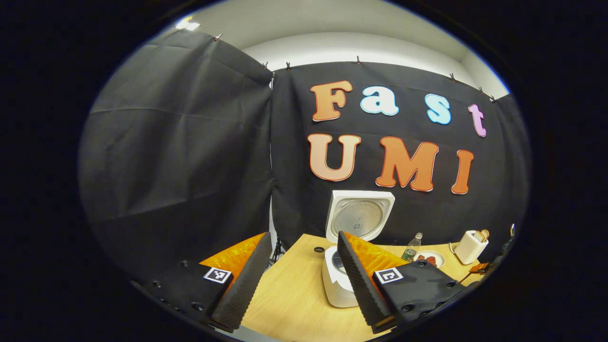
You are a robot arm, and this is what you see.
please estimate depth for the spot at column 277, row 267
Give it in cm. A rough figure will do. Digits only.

53

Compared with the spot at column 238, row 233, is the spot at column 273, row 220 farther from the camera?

yes

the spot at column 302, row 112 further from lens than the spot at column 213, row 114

yes

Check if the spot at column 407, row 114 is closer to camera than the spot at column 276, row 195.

yes

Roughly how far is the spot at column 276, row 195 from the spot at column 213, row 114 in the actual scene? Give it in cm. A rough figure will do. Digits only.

74

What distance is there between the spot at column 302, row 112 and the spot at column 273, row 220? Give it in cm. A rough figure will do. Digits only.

92

